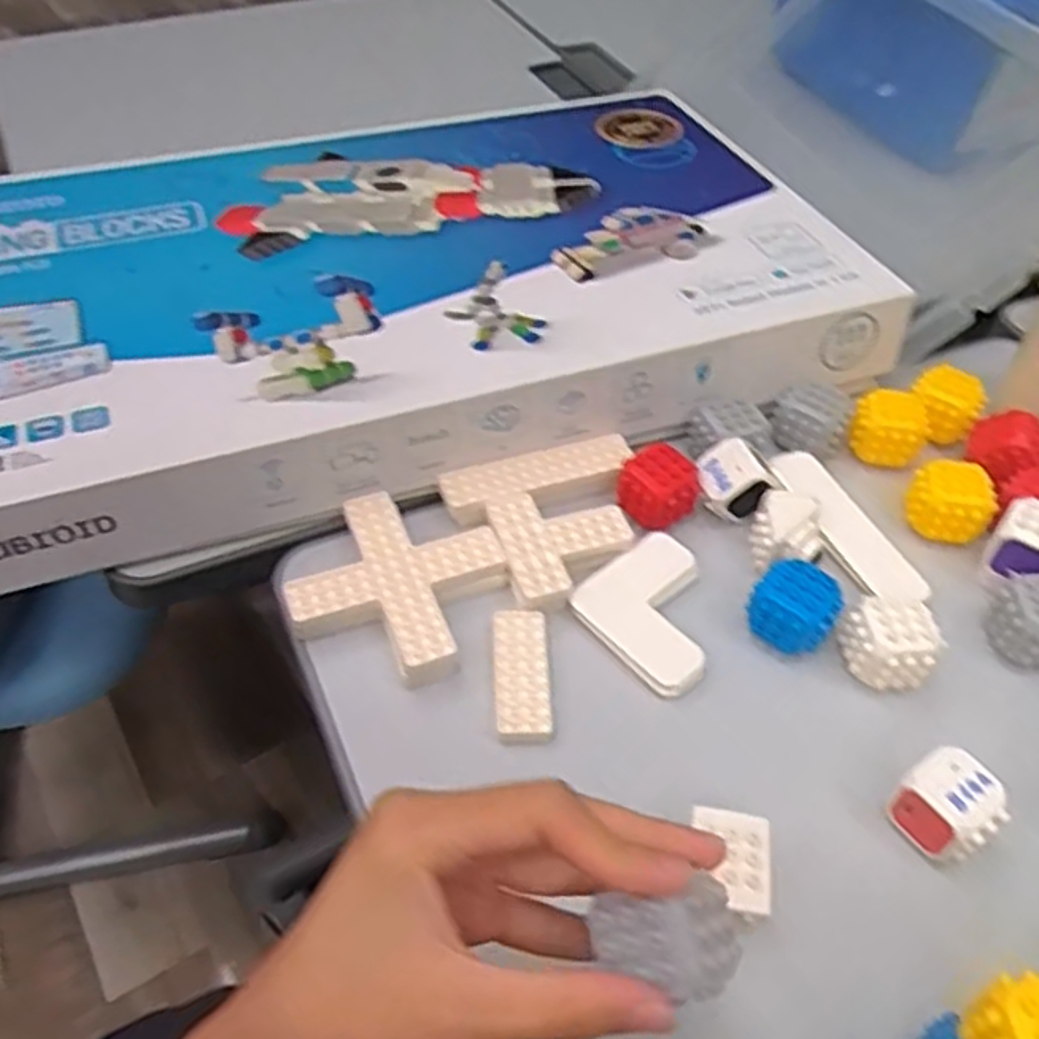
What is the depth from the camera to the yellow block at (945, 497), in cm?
47.5
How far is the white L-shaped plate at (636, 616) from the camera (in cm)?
43.4
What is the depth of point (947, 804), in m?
0.35
